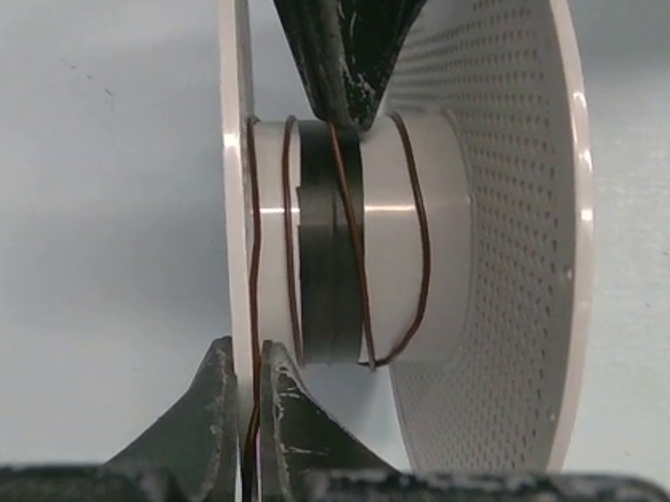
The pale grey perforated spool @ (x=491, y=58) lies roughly 4 inches from the fingertips.
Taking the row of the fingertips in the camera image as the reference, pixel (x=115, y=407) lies below it.
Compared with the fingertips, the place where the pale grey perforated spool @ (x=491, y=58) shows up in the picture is higher.
